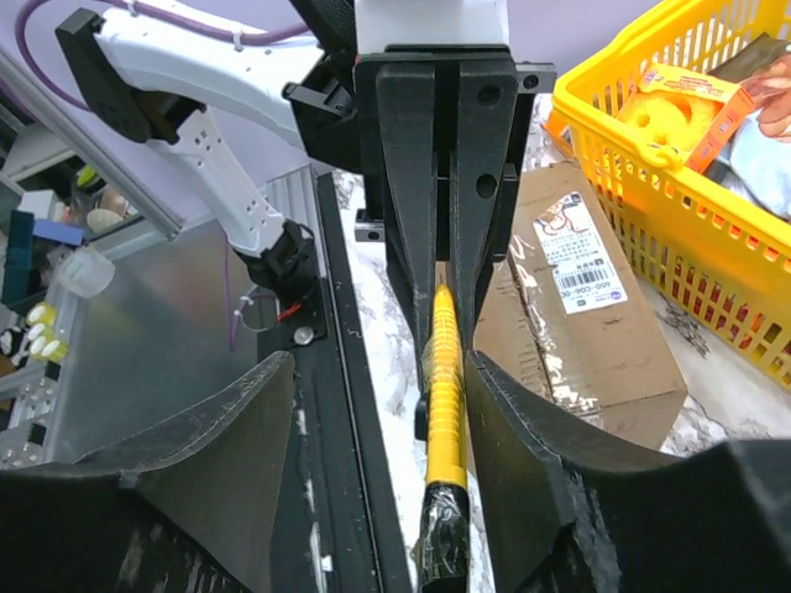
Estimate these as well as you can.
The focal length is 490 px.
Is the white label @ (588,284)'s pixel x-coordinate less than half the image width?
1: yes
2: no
2
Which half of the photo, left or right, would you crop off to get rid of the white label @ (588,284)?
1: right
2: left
1
